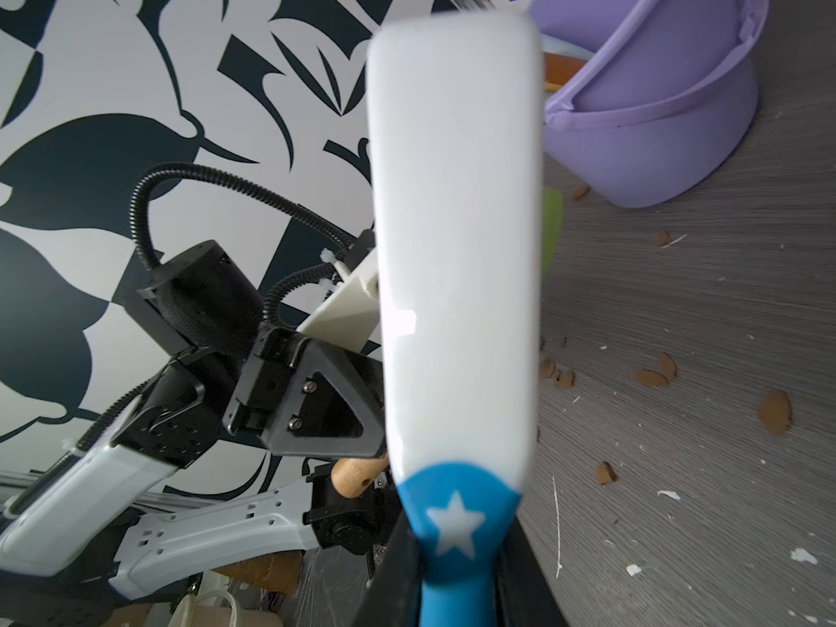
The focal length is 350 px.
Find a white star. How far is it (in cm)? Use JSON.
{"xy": [455, 521], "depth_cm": 6.7}
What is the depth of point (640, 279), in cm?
35.4
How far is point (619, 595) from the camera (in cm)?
26.9
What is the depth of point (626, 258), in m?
0.378
